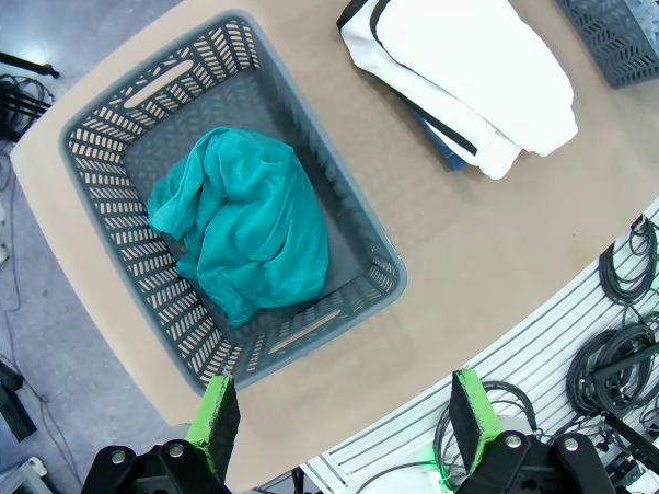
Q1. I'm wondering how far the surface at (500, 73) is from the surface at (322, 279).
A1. 30.1cm or so.

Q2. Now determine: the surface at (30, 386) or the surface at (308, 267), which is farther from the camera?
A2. That would be the surface at (30, 386).

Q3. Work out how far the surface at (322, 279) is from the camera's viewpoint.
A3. Around 42.4cm.

